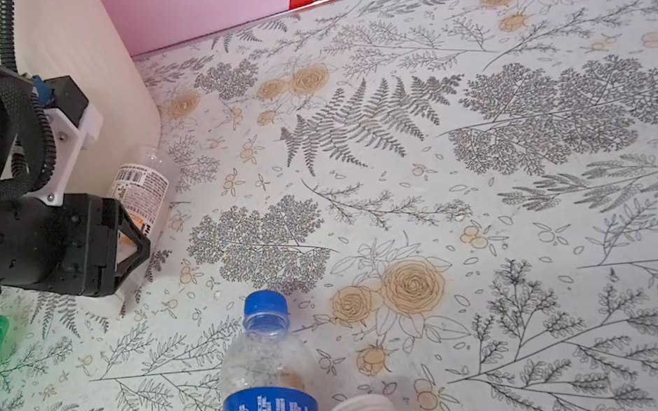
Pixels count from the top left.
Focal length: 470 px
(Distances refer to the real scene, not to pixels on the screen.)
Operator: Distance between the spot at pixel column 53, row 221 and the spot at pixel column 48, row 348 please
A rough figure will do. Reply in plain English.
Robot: Approximately 7 inches.
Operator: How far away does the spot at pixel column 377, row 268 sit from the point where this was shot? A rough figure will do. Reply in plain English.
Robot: It's 14 inches away.
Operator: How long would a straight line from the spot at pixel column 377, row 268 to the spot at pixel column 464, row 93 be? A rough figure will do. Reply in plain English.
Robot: approx 7 inches
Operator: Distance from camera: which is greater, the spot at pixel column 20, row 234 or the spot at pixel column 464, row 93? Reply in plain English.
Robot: That's the spot at pixel column 464, row 93.
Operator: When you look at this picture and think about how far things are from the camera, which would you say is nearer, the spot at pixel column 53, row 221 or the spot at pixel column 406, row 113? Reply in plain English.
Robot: Closer: the spot at pixel column 53, row 221
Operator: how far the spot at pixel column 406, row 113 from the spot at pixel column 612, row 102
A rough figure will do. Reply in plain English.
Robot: Approximately 5 inches.
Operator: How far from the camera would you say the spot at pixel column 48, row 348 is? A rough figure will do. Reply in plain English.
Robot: Somewhere near 15 inches.
